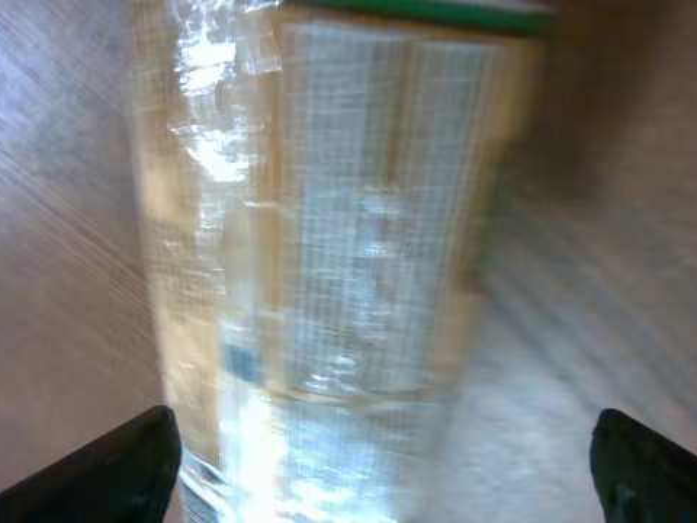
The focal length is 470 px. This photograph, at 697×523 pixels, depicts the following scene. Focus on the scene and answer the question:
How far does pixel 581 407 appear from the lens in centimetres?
13.9

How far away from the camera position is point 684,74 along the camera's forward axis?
0.320 ft

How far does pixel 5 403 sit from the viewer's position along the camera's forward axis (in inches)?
7.83

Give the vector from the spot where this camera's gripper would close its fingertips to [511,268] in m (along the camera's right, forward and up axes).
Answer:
(0.038, 0.031, 0.033)

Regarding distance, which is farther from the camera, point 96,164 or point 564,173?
point 96,164

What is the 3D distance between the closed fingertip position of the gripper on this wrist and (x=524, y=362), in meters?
0.063

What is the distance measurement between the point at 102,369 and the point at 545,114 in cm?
17.0

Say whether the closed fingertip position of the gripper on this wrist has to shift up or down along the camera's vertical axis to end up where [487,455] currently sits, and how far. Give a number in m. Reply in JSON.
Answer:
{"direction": "down", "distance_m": 0.031}

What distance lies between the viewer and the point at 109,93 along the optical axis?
0.130 metres

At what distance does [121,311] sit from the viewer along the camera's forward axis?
16.3 cm

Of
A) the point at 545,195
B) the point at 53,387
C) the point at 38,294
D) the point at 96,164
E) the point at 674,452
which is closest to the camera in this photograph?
the point at 674,452

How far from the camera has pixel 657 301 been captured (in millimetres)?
120

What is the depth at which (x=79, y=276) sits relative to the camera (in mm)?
160

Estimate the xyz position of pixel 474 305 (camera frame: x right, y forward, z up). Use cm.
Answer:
(3.6, 13.3, -1.3)

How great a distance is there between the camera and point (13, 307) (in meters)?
0.173

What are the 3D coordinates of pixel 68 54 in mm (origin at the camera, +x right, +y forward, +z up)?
(-73, 128, 54)

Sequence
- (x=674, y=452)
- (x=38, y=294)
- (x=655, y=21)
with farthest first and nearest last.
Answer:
(x=38, y=294) > (x=655, y=21) > (x=674, y=452)

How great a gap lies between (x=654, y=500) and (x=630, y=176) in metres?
0.072

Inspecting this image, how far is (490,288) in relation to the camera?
12.9 centimetres

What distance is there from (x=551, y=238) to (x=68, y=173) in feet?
0.454

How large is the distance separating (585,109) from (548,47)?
17 mm

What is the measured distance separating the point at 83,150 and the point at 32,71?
0.074 feet

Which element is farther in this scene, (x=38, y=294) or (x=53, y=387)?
(x=53, y=387)

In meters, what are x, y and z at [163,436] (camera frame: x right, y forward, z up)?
(-0.035, 0.092, -0.033)

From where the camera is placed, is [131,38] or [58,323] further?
[58,323]

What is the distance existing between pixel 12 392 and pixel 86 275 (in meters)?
0.075

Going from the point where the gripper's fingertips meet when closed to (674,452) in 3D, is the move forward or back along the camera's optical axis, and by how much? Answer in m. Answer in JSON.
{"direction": "back", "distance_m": 0.025}
